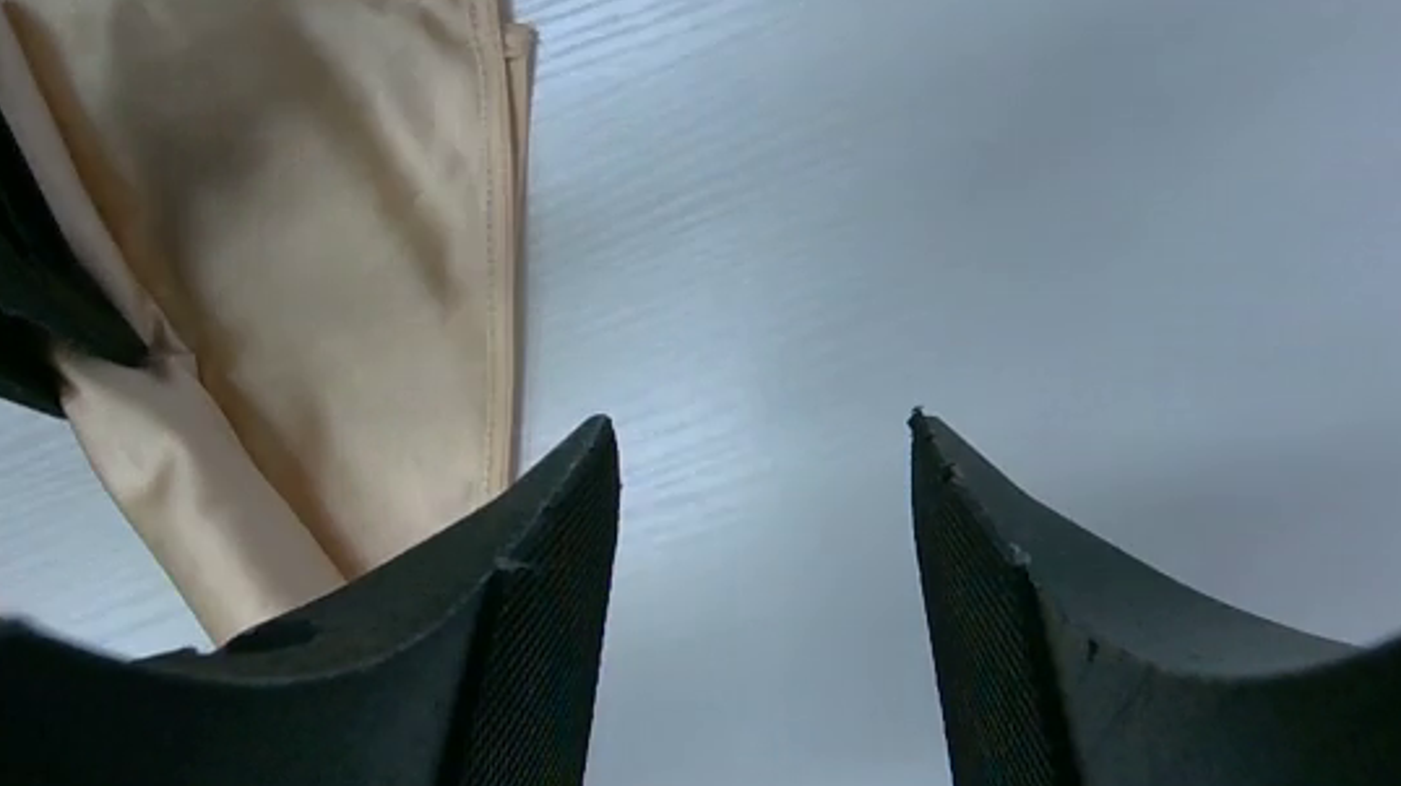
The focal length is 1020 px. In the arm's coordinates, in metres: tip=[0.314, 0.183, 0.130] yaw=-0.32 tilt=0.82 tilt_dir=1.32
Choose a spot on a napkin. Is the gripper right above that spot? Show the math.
Napkin: at (311, 253)
Going straight down, the gripper lands at: (800, 365)
Gap right in the picture ~ -0.134 m
Gap up in the picture ~ 0.030 m
Picture right, in the arm's axes = (cos(yaw), sin(yaw)) = (cos(-0.32), sin(-0.32)) = (0.949, -0.315)
Picture up, in the arm's axes = (-sin(yaw), cos(yaw)) = (0.315, 0.949)
Move = gap right * picture right + gap up * picture up = -0.134 * (0.949, -0.315) + 0.030 * (0.315, 0.949) = (-0.118, 0.071) m
Target = tip + move = (0.314, 0.183) + (-0.118, 0.071) = (0.196, 0.254) m
Length of the move = sqrt((-0.118)**2 + 0.071**2) = 0.138 m
Lined up (within 0.02 m)? 0.138 >= 0.02, so no
